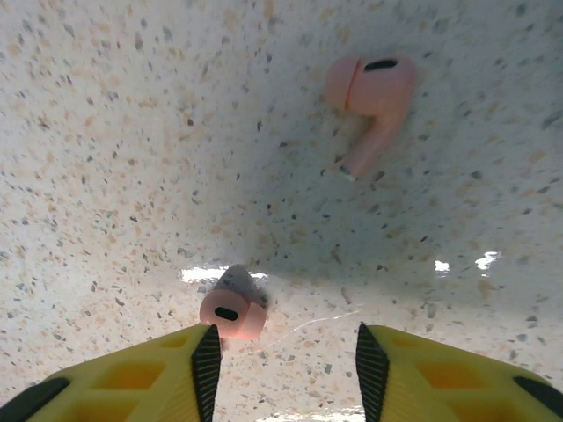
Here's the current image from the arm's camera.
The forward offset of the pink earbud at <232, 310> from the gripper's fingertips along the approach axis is 1.9cm.
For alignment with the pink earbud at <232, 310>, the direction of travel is left.
